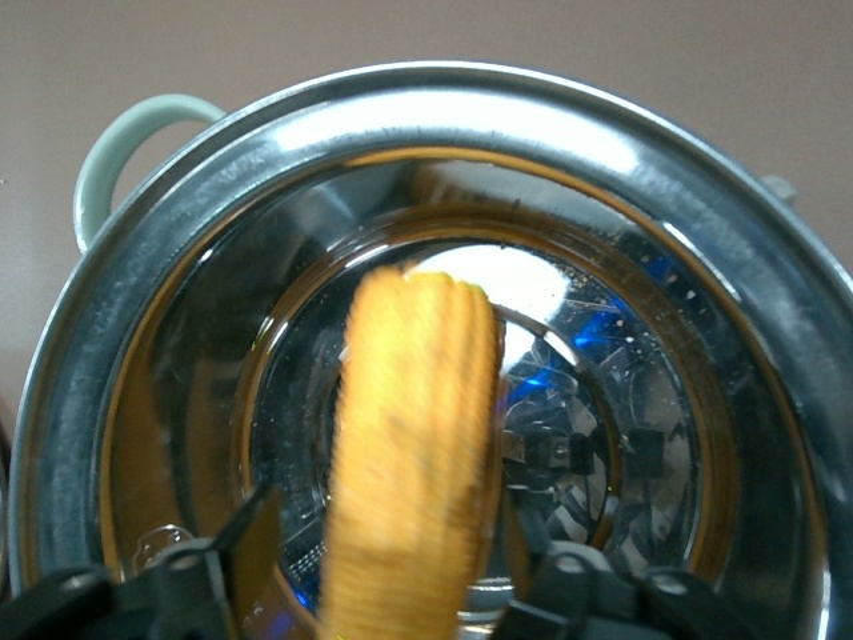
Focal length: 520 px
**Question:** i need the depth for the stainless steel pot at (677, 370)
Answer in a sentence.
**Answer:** From where the picture was taken, the stainless steel pot at (677, 370) is about 6.7 inches away.

